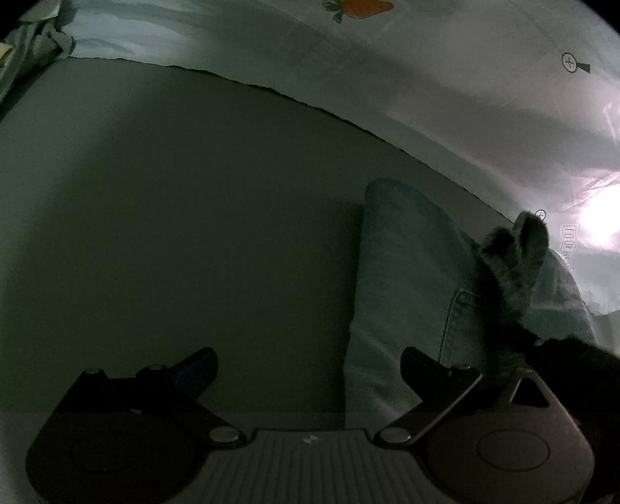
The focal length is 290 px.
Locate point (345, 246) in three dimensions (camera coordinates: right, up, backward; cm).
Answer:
(2.9, 2.5, -23.3)

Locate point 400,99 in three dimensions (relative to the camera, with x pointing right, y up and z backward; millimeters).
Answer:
(106, 208, -281)

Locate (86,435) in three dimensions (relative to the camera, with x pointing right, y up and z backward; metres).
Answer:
(-0.054, -0.038, -0.046)

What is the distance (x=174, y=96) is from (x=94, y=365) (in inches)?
11.51

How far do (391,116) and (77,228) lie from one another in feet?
1.13

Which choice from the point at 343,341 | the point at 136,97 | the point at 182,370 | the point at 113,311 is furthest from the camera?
the point at 136,97

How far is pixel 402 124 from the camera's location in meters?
0.31

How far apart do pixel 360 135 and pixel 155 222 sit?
264mm

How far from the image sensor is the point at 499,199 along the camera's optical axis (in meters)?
0.36

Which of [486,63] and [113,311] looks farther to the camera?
[486,63]

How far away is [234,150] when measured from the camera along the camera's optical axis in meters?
0.24

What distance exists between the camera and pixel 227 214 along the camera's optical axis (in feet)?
0.67

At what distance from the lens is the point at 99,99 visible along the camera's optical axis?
22.1 cm

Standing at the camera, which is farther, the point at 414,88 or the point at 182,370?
the point at 414,88

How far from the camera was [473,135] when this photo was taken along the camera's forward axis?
29.1cm

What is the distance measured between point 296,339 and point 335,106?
0.920 ft

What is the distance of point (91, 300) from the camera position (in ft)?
0.45

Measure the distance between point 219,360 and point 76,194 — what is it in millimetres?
164

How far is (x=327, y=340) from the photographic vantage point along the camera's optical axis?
0.19m

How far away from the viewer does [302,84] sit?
11.42 inches

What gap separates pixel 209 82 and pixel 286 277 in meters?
0.28

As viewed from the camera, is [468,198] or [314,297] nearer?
[314,297]

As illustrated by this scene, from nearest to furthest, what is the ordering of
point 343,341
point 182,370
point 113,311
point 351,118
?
point 182,370
point 113,311
point 343,341
point 351,118
